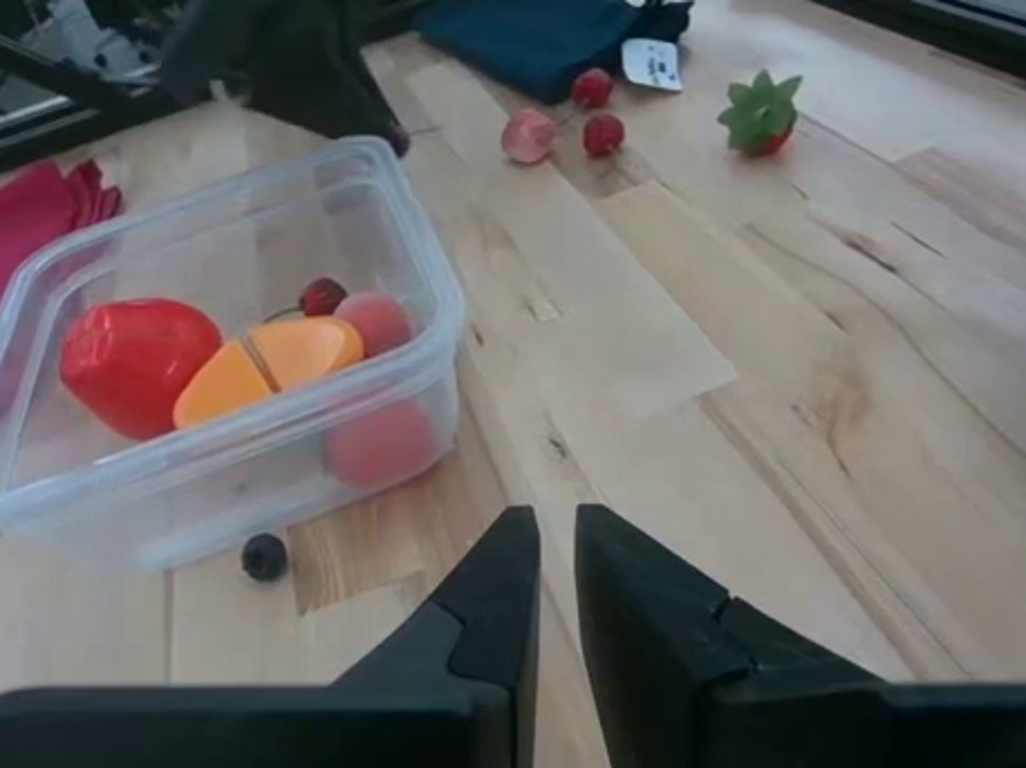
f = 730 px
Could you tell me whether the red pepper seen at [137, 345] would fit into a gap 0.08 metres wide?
yes
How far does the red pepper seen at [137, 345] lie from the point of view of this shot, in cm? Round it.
28 centimetres
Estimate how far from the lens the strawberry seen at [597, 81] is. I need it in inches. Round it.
17 inches
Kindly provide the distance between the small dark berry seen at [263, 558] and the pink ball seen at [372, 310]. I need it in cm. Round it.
11 centimetres
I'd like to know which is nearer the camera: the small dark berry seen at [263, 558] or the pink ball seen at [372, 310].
the small dark berry
